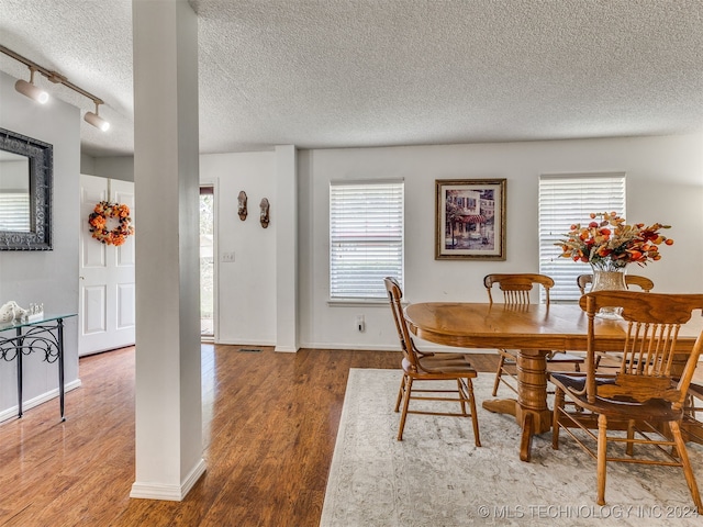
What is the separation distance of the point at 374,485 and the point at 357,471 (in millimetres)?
133

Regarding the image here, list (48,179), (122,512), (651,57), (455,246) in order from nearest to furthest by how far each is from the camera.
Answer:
1. (122,512)
2. (651,57)
3. (48,179)
4. (455,246)

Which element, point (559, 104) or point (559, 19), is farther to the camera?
point (559, 104)

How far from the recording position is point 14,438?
2.08 metres

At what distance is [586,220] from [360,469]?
3608mm

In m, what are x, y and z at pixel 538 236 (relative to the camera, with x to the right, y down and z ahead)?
(2.12, -0.30, 3.80)

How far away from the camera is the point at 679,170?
3.60 meters

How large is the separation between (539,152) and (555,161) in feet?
0.66

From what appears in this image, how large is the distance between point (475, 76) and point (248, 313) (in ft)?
11.3

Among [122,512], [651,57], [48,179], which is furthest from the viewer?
[48,179]

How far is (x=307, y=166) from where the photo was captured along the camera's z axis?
4.06 metres

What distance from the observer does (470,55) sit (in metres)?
2.15

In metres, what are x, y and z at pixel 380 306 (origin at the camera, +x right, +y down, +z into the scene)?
(0.35, 0.52, 4.02)

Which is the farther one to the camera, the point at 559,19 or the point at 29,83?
the point at 29,83

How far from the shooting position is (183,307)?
1563 mm

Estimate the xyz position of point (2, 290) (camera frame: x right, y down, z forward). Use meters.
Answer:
(-2.47, 0.19, 2.37)

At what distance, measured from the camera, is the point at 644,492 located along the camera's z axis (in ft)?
5.20

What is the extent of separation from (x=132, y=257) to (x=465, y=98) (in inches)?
161

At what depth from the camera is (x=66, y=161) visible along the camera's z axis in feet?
9.27

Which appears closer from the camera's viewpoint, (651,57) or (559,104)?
(651,57)

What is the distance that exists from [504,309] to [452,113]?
1.80m

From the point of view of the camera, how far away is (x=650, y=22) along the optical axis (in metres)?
1.84

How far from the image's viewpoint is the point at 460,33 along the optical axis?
76.4 inches
